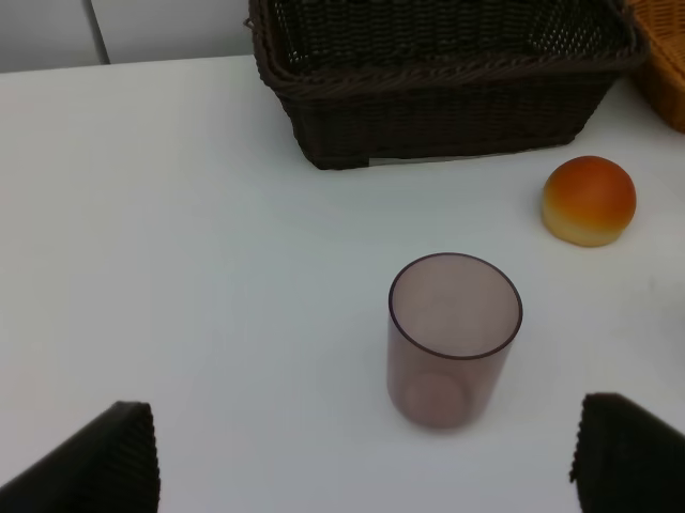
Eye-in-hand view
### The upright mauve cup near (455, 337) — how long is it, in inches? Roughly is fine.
around 4 in

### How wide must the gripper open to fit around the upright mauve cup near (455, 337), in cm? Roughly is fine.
around 6 cm

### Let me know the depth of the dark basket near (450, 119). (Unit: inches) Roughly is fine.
around 20 in

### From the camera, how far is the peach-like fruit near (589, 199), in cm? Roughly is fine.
around 46 cm

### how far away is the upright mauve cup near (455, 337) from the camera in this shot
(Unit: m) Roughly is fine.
around 0.39 m

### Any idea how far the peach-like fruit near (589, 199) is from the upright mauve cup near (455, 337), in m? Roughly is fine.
around 0.15 m

